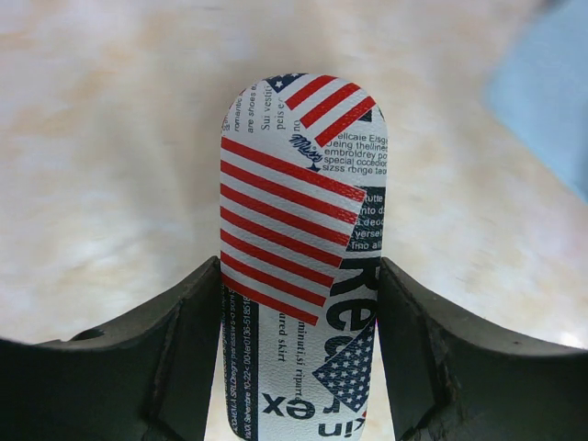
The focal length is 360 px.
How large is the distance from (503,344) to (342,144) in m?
0.07

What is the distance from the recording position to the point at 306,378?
0.440 feet

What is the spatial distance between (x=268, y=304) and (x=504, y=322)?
0.515ft

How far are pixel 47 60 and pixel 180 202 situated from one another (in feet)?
0.26

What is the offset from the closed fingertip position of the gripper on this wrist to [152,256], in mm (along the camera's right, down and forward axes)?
(-70, -2, 20)

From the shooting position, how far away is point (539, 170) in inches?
7.46

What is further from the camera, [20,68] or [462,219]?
[462,219]

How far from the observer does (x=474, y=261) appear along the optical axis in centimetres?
19.6

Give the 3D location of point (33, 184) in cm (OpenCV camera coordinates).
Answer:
(-11.6, -1.6, 15.5)

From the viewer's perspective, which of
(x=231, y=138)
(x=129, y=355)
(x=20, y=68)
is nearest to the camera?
(x=129, y=355)

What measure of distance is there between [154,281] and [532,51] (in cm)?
21.6

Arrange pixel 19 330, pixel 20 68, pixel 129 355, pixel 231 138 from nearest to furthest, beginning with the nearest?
pixel 129 355, pixel 231 138, pixel 20 68, pixel 19 330

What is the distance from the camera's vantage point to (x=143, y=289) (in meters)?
0.17

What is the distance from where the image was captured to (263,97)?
0.394 ft

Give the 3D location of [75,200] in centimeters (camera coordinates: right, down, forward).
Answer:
(-9.9, -0.9, 15.9)

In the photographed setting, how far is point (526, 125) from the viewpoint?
0.599 feet

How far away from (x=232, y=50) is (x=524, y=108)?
0.15 metres

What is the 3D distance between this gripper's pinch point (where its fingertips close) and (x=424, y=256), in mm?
78

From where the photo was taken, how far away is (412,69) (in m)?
0.17

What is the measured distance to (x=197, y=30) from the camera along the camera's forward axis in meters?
0.15

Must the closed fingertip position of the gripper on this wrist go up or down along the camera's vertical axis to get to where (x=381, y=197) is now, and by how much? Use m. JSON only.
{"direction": "up", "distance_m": 0.027}

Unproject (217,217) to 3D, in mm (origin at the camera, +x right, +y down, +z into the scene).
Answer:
(-39, -2, 170)

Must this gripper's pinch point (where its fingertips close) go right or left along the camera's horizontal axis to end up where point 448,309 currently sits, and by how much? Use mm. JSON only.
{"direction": "right", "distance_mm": 37}

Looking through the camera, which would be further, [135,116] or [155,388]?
[135,116]

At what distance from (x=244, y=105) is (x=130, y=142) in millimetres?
66

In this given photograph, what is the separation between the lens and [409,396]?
0.10 metres
